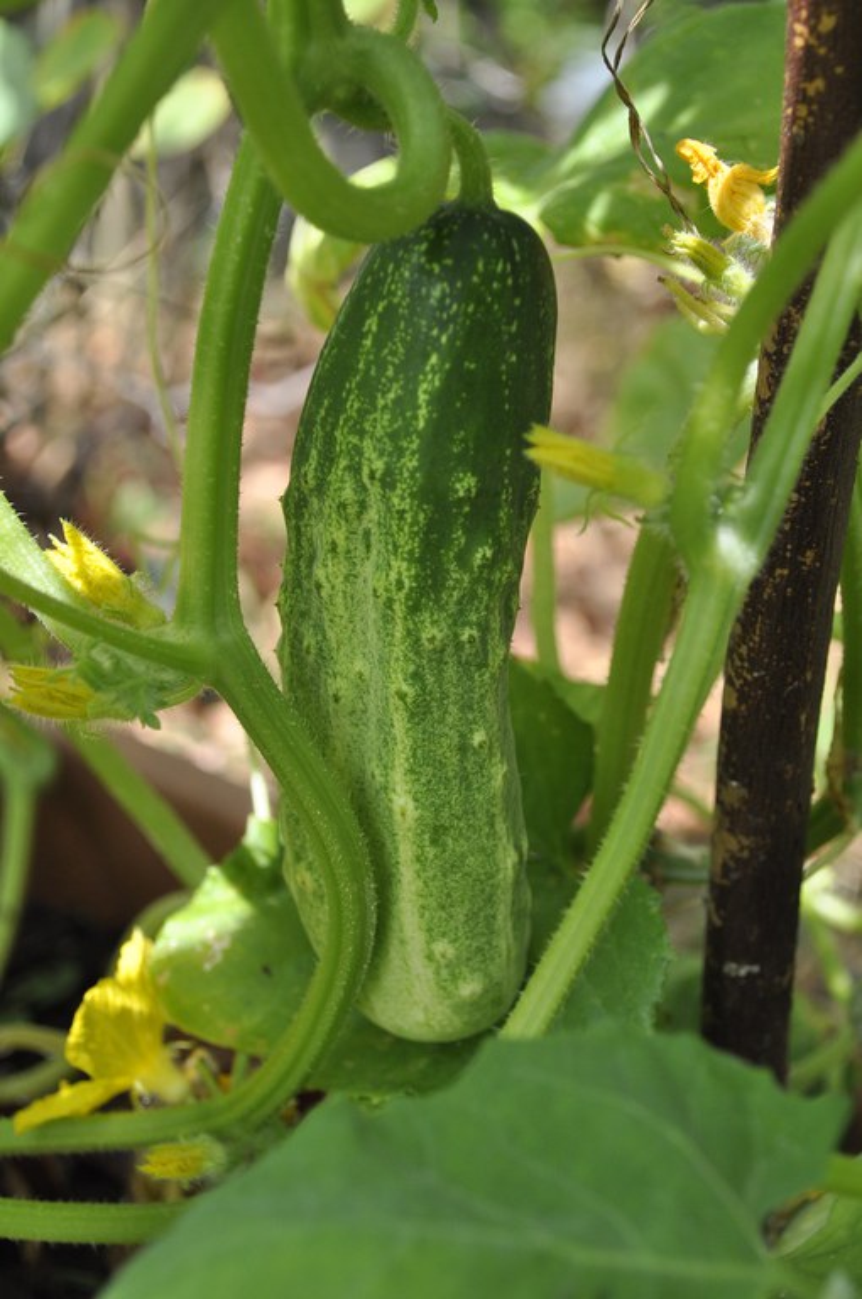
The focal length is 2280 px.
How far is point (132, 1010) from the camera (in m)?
0.471
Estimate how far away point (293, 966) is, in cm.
47.5
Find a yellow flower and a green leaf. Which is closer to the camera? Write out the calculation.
Yellow flower: pixel (115, 1044), depth ~ 47.2 cm
Green leaf: pixel (514, 1186), depth ~ 29.6 cm
Depths: 29.6 < 47.2
Closer: green leaf
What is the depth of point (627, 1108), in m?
0.306
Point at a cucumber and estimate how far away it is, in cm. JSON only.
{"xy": [421, 602], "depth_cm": 39.2}
